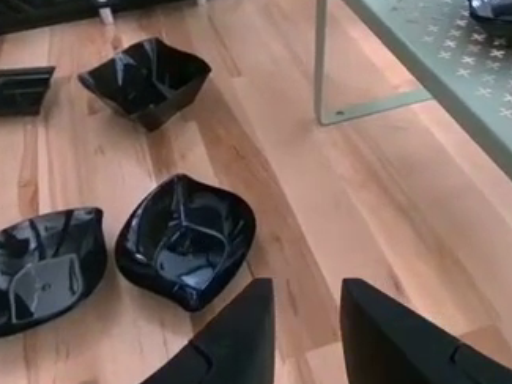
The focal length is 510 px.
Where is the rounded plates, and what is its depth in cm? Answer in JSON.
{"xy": [177, 238], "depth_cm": 32.7}
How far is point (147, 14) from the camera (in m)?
0.56
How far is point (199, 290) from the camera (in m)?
0.30
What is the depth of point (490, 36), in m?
0.26
